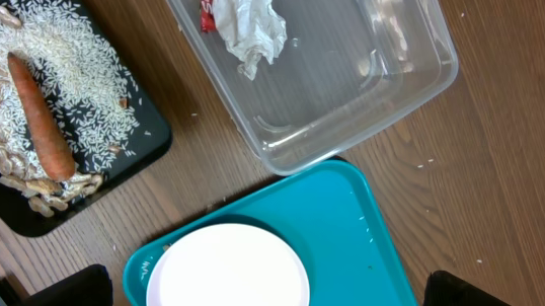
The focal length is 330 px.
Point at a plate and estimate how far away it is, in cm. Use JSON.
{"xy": [228, 287], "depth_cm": 38.2}
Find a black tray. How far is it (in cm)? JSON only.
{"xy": [137, 136], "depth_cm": 34.2}
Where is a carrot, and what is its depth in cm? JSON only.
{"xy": [41, 116], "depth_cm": 30.9}
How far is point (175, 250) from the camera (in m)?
0.357
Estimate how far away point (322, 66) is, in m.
0.361
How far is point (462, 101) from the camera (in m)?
0.393
